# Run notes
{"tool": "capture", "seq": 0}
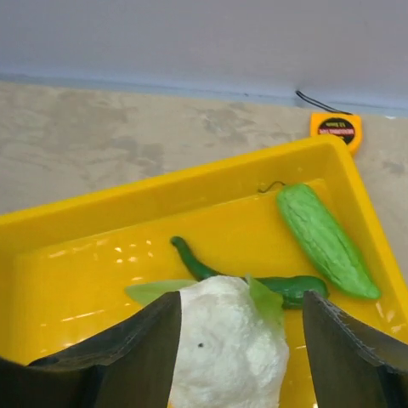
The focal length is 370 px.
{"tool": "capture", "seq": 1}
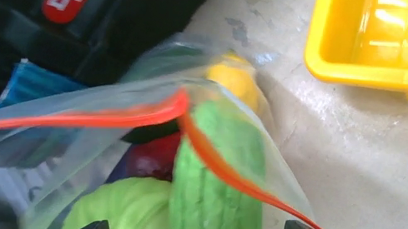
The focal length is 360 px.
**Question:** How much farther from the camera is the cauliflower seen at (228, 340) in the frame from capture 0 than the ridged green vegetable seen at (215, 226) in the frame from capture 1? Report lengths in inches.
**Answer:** 3.9 in

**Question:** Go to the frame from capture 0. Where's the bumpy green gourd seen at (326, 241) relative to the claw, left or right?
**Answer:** right

